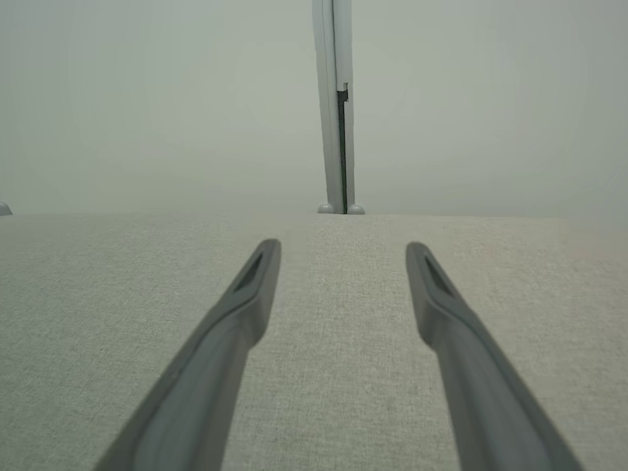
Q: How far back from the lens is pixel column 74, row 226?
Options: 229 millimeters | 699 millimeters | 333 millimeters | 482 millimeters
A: 482 millimeters
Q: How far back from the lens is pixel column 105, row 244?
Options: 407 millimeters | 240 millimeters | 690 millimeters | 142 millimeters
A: 407 millimeters
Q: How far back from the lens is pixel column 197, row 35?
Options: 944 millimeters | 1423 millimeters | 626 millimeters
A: 626 millimeters
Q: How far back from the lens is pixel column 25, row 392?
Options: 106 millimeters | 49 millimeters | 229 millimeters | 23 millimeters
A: 229 millimeters
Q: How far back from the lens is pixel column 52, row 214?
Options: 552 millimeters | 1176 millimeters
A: 552 millimeters
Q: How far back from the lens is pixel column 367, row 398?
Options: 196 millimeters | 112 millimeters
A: 196 millimeters
